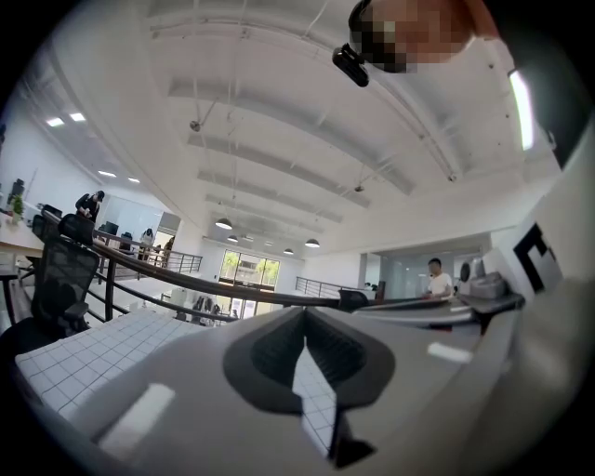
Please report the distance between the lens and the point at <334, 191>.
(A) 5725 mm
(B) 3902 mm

B

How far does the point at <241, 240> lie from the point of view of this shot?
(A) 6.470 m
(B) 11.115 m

A

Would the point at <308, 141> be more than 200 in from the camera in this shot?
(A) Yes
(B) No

B

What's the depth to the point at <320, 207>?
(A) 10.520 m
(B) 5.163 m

B

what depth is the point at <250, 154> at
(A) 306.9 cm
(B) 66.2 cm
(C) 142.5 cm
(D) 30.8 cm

A

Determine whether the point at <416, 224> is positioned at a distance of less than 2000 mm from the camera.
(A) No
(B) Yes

A

